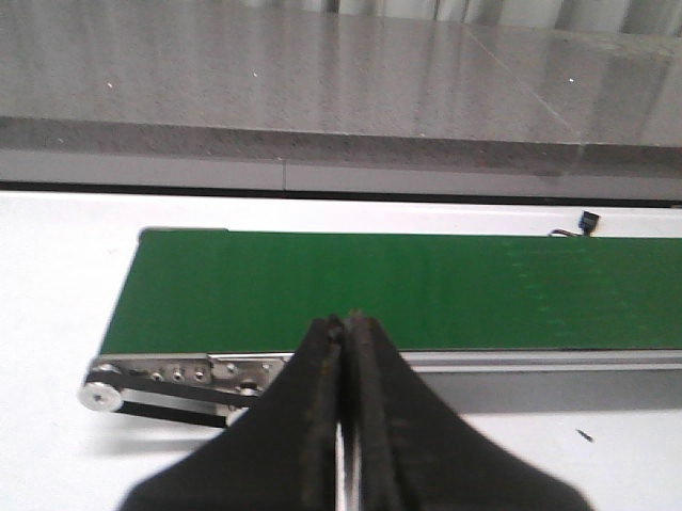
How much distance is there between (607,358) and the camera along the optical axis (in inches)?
15.95

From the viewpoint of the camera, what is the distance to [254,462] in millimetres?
61

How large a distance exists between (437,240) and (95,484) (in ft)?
1.115

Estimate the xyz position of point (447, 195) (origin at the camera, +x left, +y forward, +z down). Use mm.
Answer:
(-144, 705, -81)

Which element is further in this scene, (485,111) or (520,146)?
(485,111)

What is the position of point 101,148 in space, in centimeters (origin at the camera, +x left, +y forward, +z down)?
(28.0, 61.7, -12.5)

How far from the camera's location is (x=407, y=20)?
112.7 cm

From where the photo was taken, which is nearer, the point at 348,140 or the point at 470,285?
the point at 470,285

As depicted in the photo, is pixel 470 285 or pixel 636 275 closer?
pixel 470 285

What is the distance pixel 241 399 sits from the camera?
375mm

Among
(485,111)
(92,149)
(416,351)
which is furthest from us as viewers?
(485,111)

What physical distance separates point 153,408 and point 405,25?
972 mm

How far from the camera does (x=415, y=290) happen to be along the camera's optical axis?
446 millimetres

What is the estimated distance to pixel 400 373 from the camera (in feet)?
0.288

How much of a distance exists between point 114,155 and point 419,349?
0.446 metres

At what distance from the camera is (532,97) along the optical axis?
786mm

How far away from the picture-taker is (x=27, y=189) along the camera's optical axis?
0.645m

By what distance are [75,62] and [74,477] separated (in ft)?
1.935

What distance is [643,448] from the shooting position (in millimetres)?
423

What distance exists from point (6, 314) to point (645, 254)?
60.0cm

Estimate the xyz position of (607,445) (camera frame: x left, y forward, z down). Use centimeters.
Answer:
(-20.9, 42.2, 14.8)

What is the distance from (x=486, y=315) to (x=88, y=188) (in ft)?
1.652

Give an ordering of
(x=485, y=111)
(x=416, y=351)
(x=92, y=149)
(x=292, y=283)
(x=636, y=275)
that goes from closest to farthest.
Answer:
(x=416, y=351)
(x=292, y=283)
(x=636, y=275)
(x=92, y=149)
(x=485, y=111)
